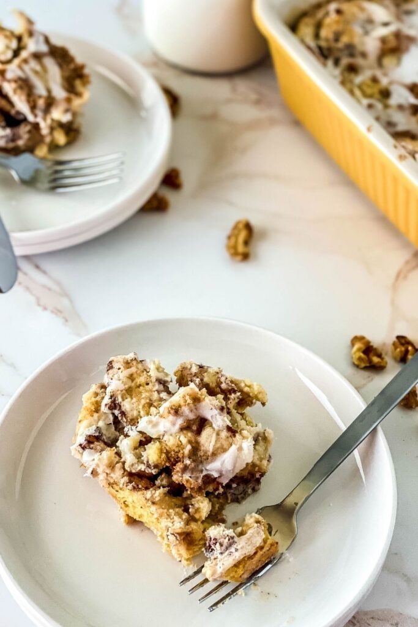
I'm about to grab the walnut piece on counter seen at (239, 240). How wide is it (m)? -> 0.011 m
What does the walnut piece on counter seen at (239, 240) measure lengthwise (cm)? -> 2.1 cm
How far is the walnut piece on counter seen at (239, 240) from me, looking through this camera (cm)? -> 54.6 cm
